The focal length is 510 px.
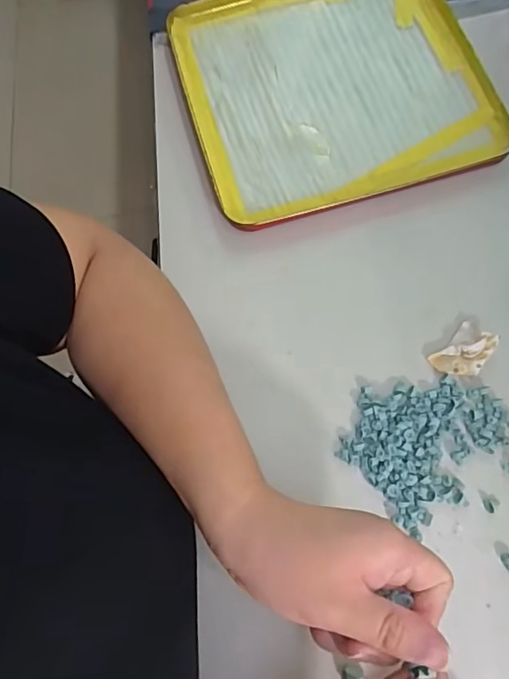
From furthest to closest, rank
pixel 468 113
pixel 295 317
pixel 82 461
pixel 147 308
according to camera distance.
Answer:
pixel 468 113 > pixel 295 317 > pixel 147 308 > pixel 82 461

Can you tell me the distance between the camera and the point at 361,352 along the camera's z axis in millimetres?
362

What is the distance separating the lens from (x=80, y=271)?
324 millimetres

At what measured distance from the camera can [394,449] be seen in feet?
1.08

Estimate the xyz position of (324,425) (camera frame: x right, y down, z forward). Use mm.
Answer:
(48, 59, 347)

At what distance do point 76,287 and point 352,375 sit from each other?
19.0cm

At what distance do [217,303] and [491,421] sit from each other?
0.693 ft

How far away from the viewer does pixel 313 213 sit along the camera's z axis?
0.40 metres

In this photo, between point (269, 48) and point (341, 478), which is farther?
point (269, 48)

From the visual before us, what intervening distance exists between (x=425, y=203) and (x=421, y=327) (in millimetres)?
104

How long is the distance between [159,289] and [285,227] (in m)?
0.12

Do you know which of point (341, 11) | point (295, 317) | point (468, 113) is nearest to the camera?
point (295, 317)

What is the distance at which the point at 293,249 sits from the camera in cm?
39.8

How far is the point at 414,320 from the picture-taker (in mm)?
367

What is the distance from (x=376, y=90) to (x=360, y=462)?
0.32 meters

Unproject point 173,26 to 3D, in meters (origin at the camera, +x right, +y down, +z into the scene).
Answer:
(-0.072, -0.282, 0.473)

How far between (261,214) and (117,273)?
12.1 cm

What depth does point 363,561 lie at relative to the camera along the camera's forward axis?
0.23 m

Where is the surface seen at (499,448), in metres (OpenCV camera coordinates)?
(0.162, 0.072, 0.330)

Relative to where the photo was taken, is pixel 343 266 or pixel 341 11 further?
pixel 341 11

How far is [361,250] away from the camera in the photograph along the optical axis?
0.39m

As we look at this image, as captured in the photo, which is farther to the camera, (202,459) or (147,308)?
(147,308)

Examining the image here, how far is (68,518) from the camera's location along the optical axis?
222 mm
